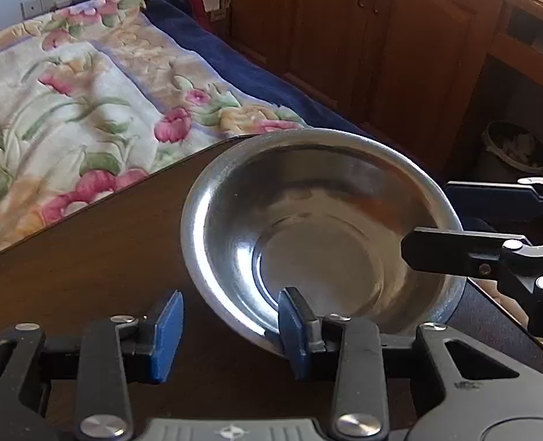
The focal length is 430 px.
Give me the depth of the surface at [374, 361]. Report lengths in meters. About 0.085 meters from the camera.
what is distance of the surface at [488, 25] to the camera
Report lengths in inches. The camera is 35.1 inches from the surface at [488, 25].
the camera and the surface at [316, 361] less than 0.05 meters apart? no
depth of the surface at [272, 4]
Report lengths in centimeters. Roughly 144.7 centimeters from the viewpoint.
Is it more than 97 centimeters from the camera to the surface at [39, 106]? no
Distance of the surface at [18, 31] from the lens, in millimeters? The camera is 902 millimeters from the surface at [18, 31].
